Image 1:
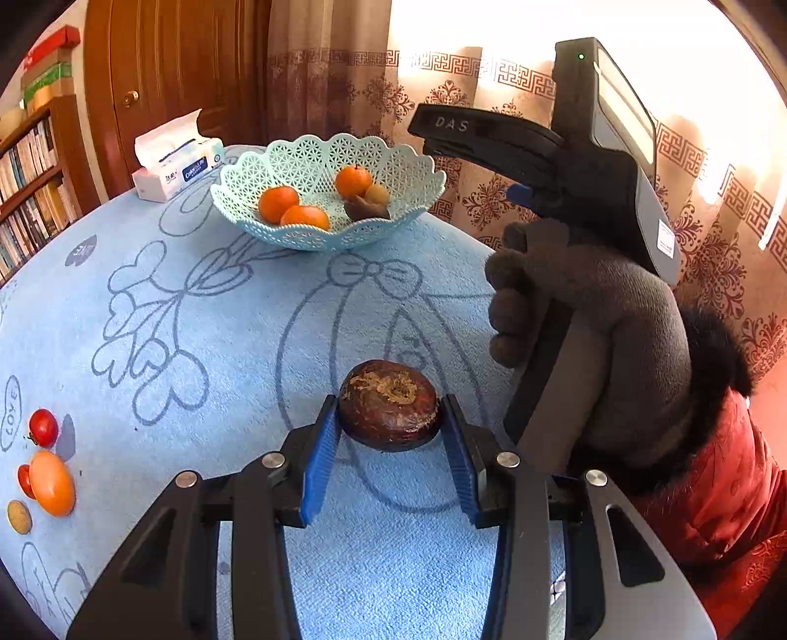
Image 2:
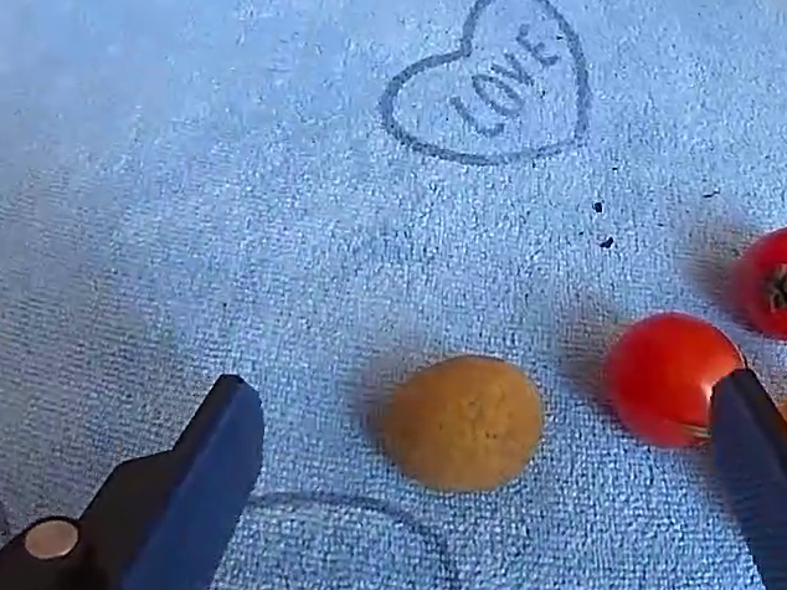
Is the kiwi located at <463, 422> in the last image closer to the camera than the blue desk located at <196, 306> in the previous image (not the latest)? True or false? True
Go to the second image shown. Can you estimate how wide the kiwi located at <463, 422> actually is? Roughly 3.2 centimetres
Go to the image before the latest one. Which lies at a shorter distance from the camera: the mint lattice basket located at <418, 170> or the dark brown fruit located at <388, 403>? The dark brown fruit
